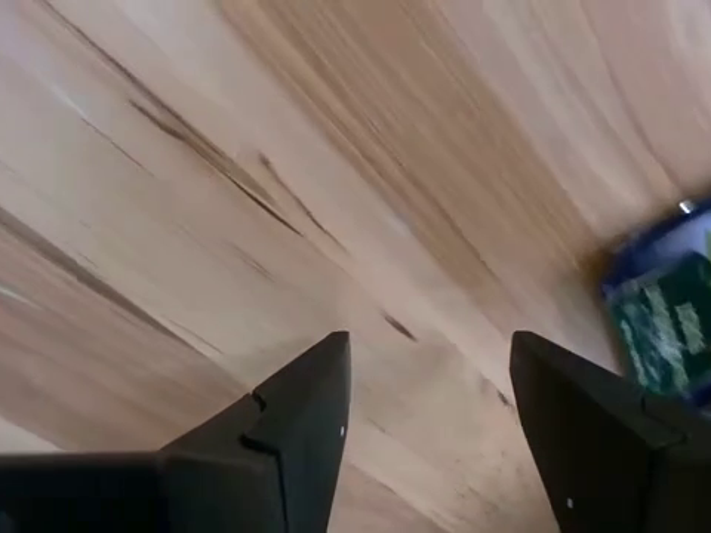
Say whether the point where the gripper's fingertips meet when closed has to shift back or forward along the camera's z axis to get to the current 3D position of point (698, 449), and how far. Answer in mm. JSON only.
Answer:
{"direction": "back", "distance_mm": 55}

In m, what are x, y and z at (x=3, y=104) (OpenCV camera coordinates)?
(-0.060, -0.028, 0.087)

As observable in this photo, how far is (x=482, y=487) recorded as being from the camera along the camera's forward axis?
0.446 feet

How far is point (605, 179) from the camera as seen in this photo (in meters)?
0.10

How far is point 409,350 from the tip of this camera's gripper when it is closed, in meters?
0.009

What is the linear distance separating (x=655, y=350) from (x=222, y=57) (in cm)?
11.9

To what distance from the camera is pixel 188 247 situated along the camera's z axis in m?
0.10

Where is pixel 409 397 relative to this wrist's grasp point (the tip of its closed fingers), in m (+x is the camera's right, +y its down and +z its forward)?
(-0.005, 0.014, 0.013)

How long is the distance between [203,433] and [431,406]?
72 millimetres

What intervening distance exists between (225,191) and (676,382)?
4.78 inches

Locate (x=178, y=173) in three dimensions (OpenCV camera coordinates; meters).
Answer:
(-0.034, -0.018, 0.094)

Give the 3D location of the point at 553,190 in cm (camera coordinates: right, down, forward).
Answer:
(4.4, -1.7, 10.2)

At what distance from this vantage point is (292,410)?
0.224ft

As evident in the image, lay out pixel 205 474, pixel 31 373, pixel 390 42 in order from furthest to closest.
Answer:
pixel 31 373 → pixel 390 42 → pixel 205 474

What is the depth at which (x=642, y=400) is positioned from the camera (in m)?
0.07

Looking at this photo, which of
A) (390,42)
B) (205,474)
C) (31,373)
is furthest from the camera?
(31,373)

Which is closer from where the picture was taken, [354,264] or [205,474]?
[205,474]

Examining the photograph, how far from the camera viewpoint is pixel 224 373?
0.11m

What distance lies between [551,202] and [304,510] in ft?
0.26

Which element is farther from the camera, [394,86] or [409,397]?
[409,397]

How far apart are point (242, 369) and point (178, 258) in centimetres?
3.0

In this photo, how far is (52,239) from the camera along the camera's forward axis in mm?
97

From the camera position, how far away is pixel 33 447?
11.6 cm

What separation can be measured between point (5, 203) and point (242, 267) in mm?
44

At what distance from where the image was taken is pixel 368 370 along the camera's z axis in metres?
0.12

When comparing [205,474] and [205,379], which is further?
[205,379]

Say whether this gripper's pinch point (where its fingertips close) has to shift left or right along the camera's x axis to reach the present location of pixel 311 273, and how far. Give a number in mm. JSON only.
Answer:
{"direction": "left", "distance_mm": 29}
